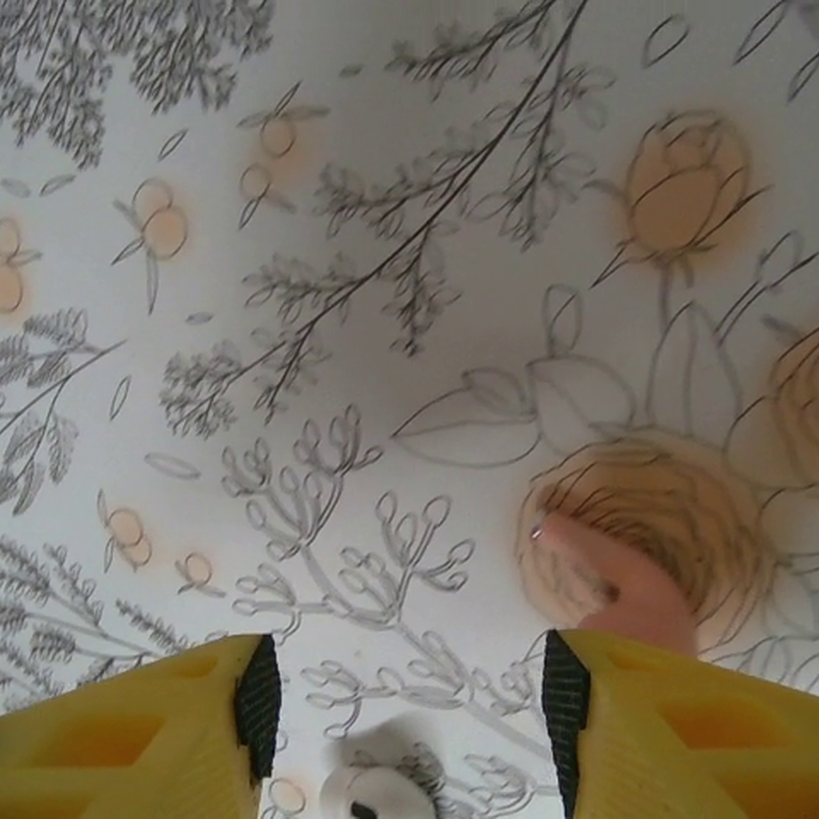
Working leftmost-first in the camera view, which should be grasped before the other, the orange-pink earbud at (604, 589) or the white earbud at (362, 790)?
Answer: the white earbud
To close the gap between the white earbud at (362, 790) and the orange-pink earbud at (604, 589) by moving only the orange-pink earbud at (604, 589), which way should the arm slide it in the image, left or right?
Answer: left
